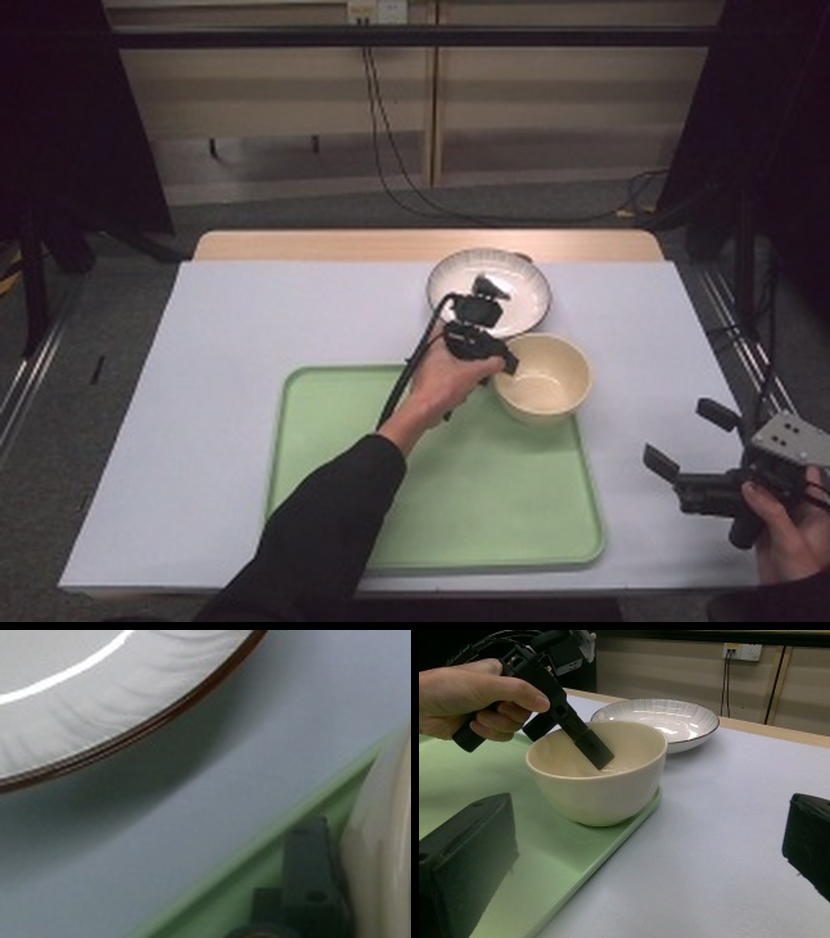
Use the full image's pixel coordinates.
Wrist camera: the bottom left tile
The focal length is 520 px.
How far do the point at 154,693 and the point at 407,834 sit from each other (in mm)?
67

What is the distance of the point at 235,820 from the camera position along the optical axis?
12.7 centimetres

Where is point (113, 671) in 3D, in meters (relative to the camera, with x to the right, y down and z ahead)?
(-0.019, -0.025, 0.123)

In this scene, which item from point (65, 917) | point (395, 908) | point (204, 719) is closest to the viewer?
point (395, 908)

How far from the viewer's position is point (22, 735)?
0.111 metres

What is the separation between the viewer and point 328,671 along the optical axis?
0.148 metres

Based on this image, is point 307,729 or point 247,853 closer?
point 247,853

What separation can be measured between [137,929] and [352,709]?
0.085 m

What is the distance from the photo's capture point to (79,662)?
0.410 ft

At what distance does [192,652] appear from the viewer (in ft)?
0.388

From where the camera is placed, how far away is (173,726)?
0.132 metres

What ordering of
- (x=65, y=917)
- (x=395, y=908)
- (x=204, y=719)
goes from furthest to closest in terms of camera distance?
1. (x=204, y=719)
2. (x=65, y=917)
3. (x=395, y=908)

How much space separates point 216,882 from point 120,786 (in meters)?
0.033

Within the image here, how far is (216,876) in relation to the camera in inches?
4.34

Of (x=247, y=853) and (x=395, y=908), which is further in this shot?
(x=247, y=853)

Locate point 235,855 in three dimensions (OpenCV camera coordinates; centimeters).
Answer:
(0.7, 1.6, 11.3)

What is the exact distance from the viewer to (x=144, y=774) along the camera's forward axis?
0.127m

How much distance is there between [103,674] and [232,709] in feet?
0.108

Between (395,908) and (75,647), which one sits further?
(75,647)

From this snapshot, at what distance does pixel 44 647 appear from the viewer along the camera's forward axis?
12.5 centimetres

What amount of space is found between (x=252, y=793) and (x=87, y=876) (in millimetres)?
43

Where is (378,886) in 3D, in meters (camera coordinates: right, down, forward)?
(0.023, 0.014, 0.066)
